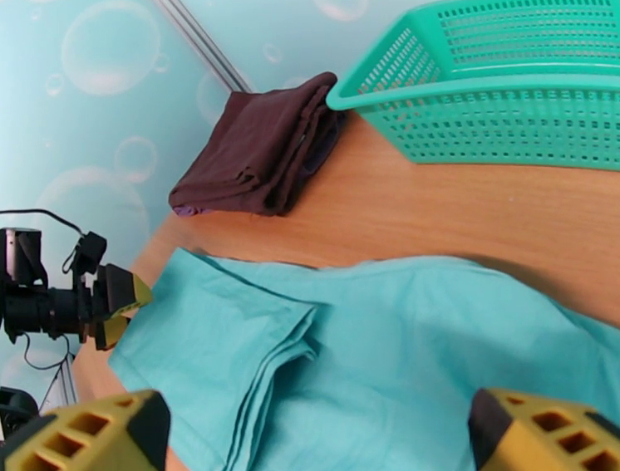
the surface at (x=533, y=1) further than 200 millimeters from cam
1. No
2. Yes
2
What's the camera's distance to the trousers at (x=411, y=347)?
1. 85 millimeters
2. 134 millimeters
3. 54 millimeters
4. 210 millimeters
4
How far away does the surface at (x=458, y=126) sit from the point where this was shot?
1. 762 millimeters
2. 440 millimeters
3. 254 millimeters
3
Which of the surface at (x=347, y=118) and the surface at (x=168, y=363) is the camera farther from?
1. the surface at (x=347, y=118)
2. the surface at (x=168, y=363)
1
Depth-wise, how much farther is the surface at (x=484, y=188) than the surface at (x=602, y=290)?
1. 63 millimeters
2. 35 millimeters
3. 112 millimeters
3
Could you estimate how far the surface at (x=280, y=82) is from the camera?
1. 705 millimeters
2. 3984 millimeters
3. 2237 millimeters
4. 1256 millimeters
1
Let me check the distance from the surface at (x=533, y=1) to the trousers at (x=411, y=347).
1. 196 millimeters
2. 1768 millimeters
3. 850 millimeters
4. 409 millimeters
4
